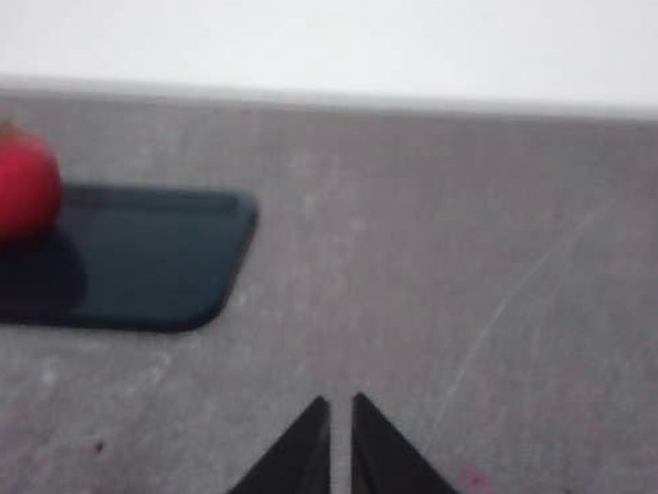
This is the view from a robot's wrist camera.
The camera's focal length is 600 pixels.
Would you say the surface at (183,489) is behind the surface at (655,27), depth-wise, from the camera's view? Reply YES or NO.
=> NO.
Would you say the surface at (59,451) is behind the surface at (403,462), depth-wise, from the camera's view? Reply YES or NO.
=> YES.
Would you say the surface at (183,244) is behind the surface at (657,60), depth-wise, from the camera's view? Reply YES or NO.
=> NO.
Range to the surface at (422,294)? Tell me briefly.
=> 36.2 centimetres.
